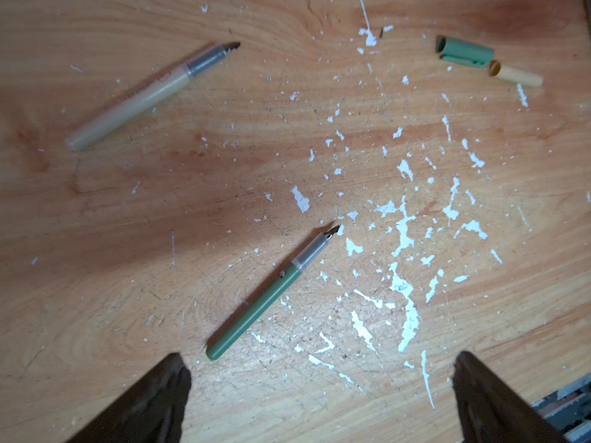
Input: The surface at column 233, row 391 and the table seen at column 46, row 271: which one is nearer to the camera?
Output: The table seen at column 46, row 271.
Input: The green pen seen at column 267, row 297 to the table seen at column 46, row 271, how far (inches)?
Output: 5.2 in.
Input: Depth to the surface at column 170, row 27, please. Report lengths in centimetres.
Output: 18.6 cm.
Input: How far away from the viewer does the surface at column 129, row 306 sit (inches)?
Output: 7.3 in.
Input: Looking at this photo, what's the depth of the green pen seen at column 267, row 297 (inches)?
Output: 7.7 in.
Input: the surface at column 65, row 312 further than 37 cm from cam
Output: No.
